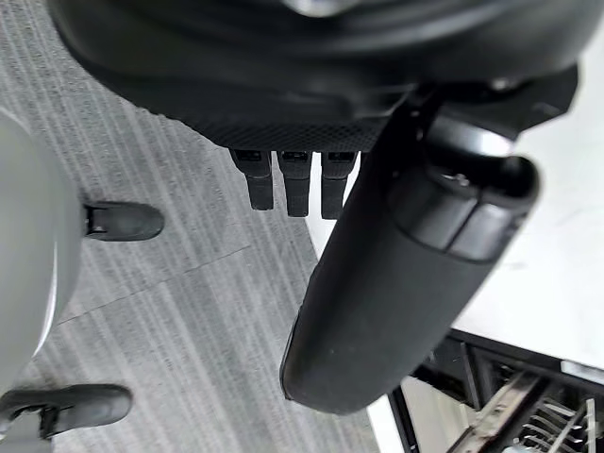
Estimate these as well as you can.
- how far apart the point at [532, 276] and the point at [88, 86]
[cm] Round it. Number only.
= 71
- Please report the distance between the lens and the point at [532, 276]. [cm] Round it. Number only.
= 31
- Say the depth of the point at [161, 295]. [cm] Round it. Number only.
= 53
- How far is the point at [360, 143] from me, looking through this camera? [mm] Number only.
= 78
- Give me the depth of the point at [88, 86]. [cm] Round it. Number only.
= 47
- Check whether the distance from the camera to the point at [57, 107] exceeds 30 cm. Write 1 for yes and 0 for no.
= 1
